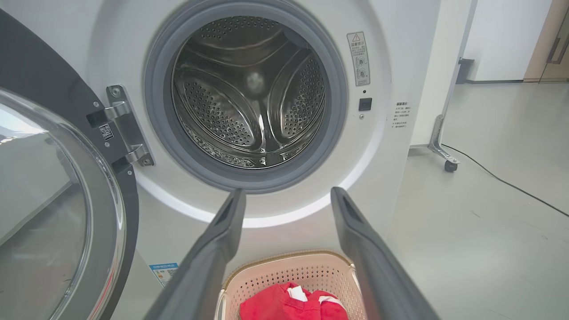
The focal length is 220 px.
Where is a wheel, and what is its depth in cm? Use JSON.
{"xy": [451, 166], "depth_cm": 97.4}
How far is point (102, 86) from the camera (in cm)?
30.2
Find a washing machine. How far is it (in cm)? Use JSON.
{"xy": [135, 87], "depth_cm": 31.4}
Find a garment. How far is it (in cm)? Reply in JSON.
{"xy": [273, 305], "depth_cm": 39.4}
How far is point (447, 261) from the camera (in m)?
0.594
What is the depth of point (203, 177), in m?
0.396
